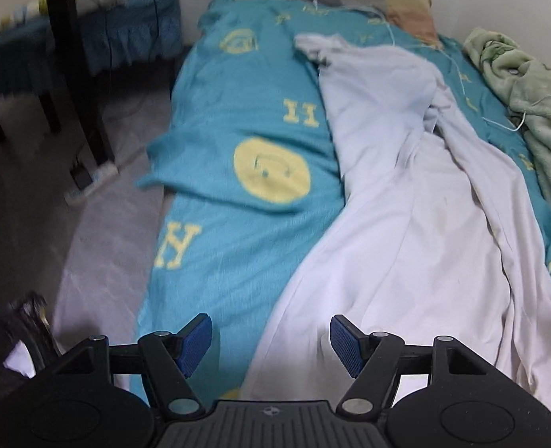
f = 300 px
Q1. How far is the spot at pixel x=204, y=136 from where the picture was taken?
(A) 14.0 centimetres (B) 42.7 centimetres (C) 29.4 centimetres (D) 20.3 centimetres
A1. C

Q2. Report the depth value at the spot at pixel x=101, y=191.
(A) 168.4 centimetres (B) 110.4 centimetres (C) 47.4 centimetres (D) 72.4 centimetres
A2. D

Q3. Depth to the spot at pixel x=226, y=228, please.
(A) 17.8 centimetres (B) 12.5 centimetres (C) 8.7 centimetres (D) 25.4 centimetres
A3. D

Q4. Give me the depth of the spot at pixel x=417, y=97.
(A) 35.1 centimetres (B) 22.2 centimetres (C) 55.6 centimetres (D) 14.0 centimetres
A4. A

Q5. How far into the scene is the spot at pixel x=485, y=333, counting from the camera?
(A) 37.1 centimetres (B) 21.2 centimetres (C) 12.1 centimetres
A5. B

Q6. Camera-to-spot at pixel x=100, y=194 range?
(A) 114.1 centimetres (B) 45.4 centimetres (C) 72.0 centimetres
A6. C

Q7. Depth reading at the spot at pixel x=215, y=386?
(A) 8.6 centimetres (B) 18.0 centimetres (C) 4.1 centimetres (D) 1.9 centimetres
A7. B

